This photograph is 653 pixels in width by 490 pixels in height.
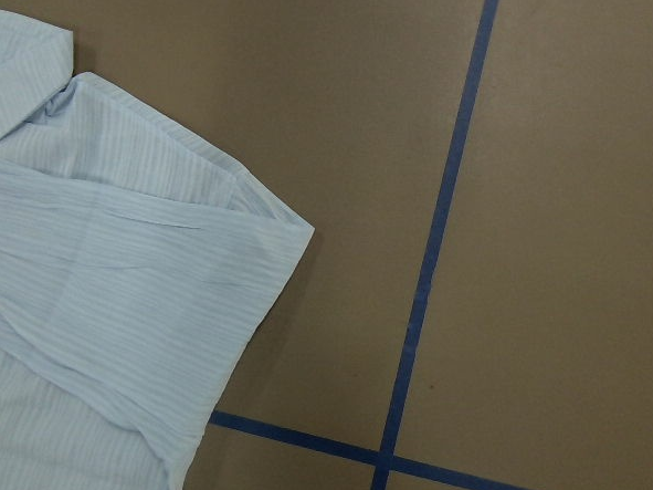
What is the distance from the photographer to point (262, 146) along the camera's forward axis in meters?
0.38

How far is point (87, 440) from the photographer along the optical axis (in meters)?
0.36

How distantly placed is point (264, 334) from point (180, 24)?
0.24m

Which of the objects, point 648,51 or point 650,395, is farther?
point 648,51

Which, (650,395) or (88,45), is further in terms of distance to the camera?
(88,45)

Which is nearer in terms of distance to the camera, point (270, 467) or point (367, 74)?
point (270, 467)

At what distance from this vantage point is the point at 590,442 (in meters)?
0.35

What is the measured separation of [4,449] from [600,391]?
419 millimetres

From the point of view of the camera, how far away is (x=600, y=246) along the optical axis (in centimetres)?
36.0

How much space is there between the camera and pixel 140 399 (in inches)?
14.15

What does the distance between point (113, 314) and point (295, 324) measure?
5.17 inches

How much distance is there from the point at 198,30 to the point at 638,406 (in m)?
0.42

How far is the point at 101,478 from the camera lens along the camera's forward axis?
360mm

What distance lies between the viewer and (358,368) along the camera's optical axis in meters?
0.36

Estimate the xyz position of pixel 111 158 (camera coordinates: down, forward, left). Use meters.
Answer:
(-0.064, 0.382, 0.160)

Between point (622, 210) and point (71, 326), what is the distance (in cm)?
40.4

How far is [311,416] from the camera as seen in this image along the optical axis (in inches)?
14.13

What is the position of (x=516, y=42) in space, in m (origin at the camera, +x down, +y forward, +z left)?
(-0.150, 0.377, -0.141)

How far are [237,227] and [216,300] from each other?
0.176 feet

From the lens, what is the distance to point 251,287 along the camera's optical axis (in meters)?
0.36

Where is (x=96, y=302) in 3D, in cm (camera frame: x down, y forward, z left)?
(4.1, 37.1, 16.6)
